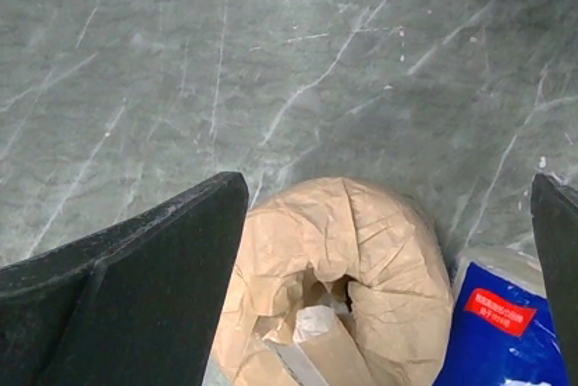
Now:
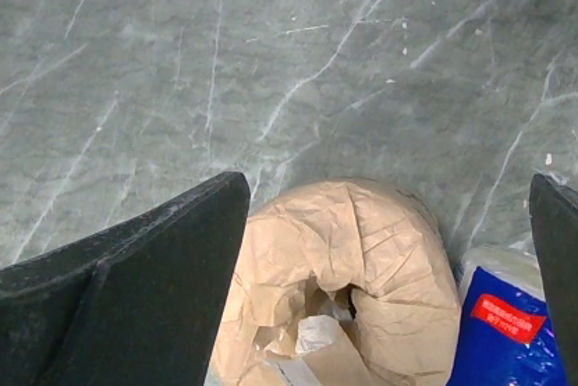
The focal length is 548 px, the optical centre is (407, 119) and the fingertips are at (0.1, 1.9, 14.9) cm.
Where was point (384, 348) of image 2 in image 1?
[378, 336]
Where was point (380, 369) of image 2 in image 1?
[375, 357]
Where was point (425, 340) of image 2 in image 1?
[418, 329]
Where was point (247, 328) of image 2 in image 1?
[247, 318]
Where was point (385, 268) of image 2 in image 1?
[379, 258]
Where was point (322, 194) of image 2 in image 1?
[320, 189]
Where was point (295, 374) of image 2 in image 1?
[294, 360]
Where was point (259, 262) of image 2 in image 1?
[259, 254]
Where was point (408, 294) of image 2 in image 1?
[401, 284]
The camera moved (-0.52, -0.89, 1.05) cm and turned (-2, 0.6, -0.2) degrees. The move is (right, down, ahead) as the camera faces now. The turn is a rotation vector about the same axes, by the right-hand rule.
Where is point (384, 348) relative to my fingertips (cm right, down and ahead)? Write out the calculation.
Same point in image 1: (378, 336)
Lens distortion: small
Corrected for the turn = (378, 336) rotated by (2, -0.6, 0.2) degrees = (372, 314)
Shift in y = 314 − 348 = -34 px
Pixels from centre = 314 − 119 = 195 px
Depth = (focal length × move down − pixels from centre × move ahead) / shift = (548 × (-0.89) − 195 × 1.05) / (-34) = (-487.72 − 204.75) / (-34) = -692.47 / (-34) = 20.4 cm
Right of the camera = (x − centre x) × depth / focal length = (384 − 407) × 20.4 / 548 = -0.9 cm
Down from the camera = (y − centre y) × depth / focal length = (348 − 119) × 20.4 / 548 = 8.5 cm
From the fingertips = (right, down, depth) − fingertips = (-0.9, 8.5, 20.4) − (0.1, 1.9, 14.9) = (-1.0, 6.6, 5.5) cm
If I closed now, would that point be between the fingertips? no
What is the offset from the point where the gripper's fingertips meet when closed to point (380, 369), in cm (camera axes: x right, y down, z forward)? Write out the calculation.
Same point in image 1: (375, 357)
Lens distortion: small
Corrected for the turn = (375, 357) rotated by (2, -0.6, 0.2) degrees = (369, 335)
Shift in y = 335 − 369 = -34 px
Pixels from centre = 335 − 119 = 216 px
Depth = (focal length × move down − pixels from centre × move ahead) / shift = (548 × (-0.89) − 216 × 1.05) / (-34) = (-487.72 − 226.8) / (-34) = -714.52 / (-34) = 21.0 cm
Right of the camera = (x − centre x) × depth / focal length = (380 − 407) × 21.0 / 548 = -1.0 cm
Down from the camera = (y − centre y) × depth / focal length = (369 − 119) × 21.0 / 548 = 9.6 cm
From the fingertips = (right, down, depth) − fingertips = (-1.0, 9.6, 21.0) − (0.1, 1.9, 14.9) = (-1.1, 7.7, 6.1) cm
If I closed now, would that point be between the fingertips? no
